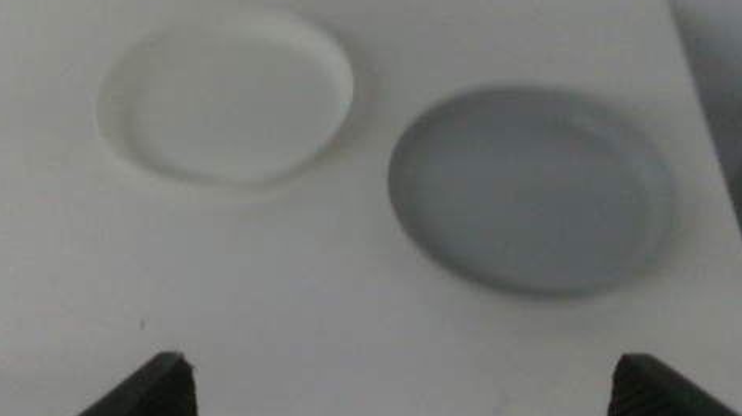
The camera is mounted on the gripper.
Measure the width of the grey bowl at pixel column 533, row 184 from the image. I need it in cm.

18.8 cm

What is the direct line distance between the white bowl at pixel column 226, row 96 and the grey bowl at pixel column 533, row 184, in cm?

24.3 cm

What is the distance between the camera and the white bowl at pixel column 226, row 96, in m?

0.559 m

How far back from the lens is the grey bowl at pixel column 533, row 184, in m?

0.489 m

